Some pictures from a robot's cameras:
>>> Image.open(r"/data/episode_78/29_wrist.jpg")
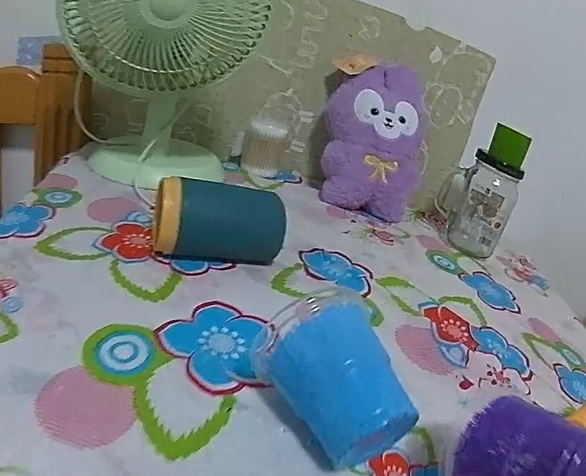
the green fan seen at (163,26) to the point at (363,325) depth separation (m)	0.158
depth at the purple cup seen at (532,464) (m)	0.180
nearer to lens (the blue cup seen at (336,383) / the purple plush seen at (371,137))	blue cup
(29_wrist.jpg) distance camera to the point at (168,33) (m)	0.419
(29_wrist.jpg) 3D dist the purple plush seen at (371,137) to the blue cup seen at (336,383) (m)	0.436
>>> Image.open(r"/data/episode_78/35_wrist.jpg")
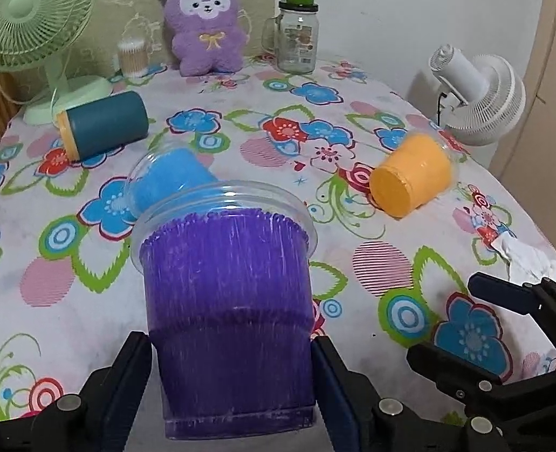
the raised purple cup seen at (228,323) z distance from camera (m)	0.093
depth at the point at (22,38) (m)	0.295
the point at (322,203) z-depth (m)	0.324
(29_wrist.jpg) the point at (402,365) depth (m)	0.342
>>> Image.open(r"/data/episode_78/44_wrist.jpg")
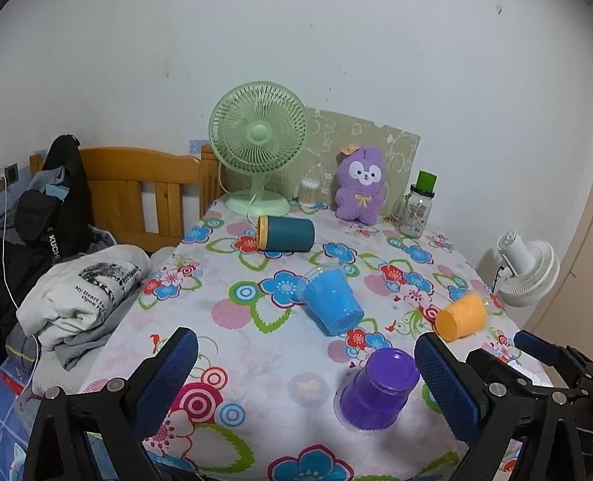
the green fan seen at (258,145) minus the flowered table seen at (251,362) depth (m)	0.244
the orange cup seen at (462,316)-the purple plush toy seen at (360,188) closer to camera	orange cup
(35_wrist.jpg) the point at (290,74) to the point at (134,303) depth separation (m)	0.357
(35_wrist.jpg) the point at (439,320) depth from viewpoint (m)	0.241
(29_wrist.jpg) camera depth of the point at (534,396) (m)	0.361
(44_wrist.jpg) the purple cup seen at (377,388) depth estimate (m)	0.190
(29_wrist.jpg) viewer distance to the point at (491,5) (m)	0.621
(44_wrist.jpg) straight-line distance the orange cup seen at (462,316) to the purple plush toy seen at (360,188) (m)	0.444
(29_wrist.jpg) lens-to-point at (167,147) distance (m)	0.575
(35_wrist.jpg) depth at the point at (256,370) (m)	0.090
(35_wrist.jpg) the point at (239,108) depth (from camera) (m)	0.458
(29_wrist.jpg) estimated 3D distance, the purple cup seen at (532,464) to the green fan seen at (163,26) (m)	0.446
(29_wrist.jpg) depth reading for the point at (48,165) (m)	0.618
